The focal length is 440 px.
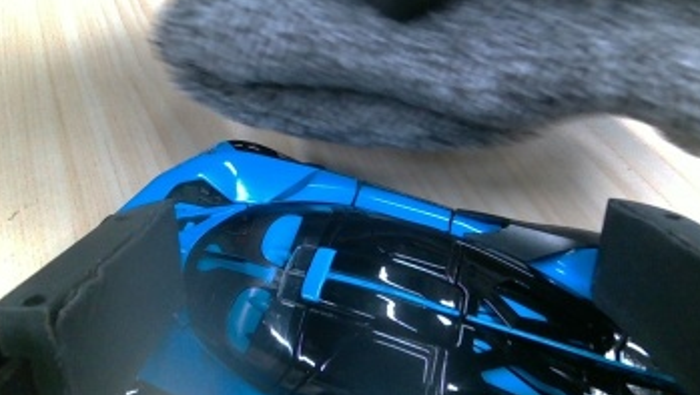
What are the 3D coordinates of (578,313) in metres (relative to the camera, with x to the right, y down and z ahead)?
(0.046, 0.023, 0.087)

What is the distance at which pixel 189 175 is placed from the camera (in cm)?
11.5

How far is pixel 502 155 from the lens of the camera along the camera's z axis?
0.146 metres

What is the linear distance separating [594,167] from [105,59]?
184 mm

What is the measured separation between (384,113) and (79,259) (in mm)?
71

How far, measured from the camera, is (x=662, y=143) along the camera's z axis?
14.9 centimetres

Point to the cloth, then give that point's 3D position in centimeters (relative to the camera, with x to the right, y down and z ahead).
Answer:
[444,43], at (2.0, -3.3, 9.3)

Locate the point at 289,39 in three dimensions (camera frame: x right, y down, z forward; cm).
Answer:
(-1.4, -3.6, 9.7)

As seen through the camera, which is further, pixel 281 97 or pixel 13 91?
pixel 13 91

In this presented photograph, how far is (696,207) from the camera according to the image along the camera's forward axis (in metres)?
0.136

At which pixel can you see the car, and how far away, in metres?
(374, 303), 0.083 metres

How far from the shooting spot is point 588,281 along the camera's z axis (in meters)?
0.095

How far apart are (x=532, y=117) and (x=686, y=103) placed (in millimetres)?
28

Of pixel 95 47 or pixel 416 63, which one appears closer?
pixel 416 63

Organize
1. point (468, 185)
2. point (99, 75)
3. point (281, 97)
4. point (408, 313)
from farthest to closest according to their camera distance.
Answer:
1. point (99, 75)
2. point (468, 185)
3. point (281, 97)
4. point (408, 313)

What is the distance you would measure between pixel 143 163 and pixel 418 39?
0.325ft

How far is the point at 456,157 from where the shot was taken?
5.72 inches

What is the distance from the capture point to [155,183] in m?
0.119

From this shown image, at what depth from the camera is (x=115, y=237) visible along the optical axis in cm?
6.6
